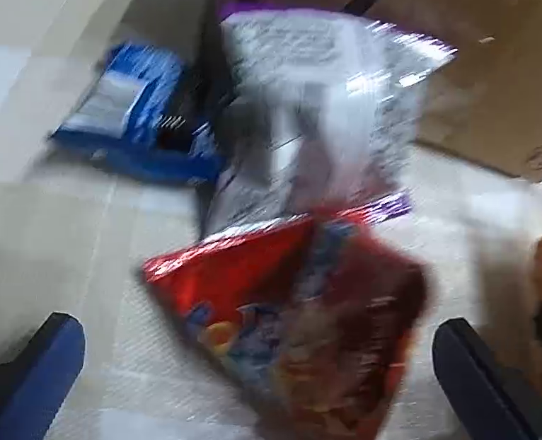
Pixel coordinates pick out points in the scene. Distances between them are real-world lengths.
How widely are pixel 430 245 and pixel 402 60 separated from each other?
9.3cm

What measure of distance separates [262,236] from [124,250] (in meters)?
0.06

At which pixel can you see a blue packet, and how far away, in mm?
[134, 119], 155 mm

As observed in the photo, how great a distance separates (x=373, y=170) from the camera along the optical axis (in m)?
0.15

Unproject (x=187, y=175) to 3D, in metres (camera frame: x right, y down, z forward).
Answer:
(-0.033, -0.018, 0.170)

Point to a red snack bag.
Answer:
(310, 317)

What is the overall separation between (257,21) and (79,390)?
14.7 centimetres

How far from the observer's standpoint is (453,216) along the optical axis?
0.21m

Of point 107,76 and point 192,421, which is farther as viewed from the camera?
point 107,76

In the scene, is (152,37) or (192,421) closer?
(192,421)

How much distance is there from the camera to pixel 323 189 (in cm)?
14.7

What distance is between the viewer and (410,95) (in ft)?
0.48

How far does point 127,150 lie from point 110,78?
0.111 feet

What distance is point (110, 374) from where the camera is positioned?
13.5 cm

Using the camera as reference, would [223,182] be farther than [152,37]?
No

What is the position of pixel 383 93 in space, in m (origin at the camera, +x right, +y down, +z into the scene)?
(0.039, -0.043, 0.142)

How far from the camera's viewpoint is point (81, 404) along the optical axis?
127mm

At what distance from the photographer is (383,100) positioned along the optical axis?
0.14 m

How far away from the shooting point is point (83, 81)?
0.20m
